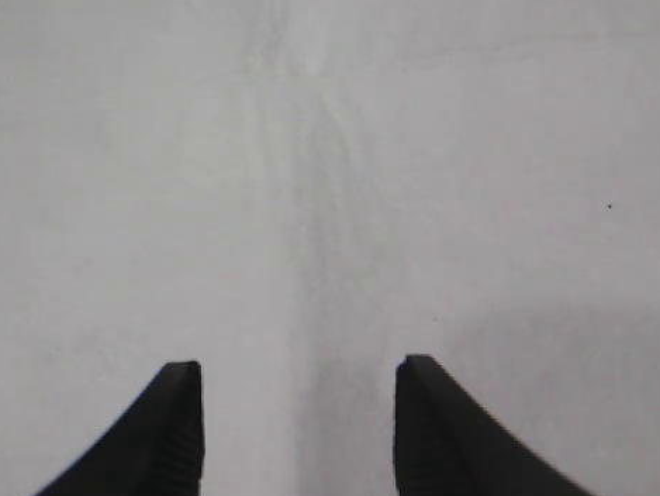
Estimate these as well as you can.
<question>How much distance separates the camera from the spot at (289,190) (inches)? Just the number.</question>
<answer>9.5</answer>
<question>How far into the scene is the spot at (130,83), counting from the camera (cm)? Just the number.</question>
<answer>27.8</answer>
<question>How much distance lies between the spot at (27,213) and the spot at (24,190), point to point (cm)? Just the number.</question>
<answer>1.1</answer>
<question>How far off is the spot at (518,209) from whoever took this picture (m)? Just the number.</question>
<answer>0.231</answer>
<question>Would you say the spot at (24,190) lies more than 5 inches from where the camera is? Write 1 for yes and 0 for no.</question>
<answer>1</answer>
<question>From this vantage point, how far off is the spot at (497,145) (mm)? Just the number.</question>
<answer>247</answer>
